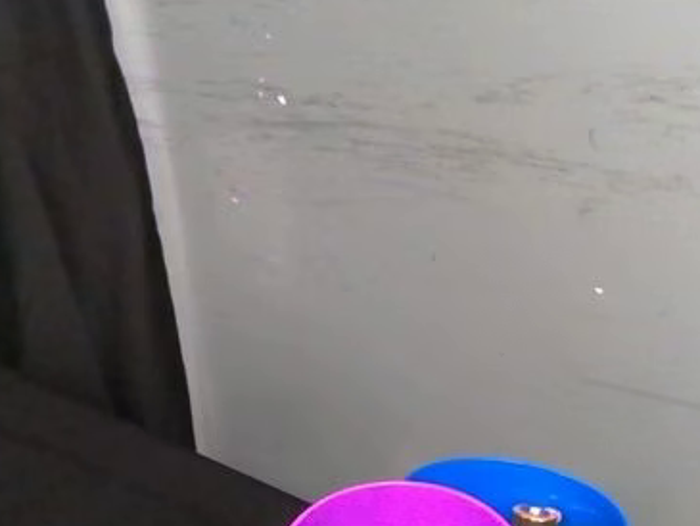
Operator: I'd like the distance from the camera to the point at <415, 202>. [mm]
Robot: Looks like 695mm.
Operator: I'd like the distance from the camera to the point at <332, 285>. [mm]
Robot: Looks like 794mm.
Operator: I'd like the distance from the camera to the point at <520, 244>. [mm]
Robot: Looks like 647mm.
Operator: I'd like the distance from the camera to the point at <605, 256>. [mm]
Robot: Looks like 607mm.
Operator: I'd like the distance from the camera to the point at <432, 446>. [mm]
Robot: Looks like 801mm.
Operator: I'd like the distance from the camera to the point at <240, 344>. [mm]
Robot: Looks like 921mm.
